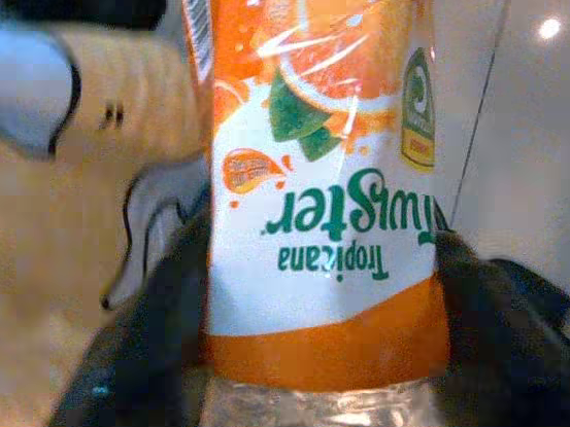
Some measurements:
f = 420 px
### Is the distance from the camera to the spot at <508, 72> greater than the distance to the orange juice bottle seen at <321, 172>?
yes

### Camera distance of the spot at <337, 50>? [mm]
approximately 69 mm

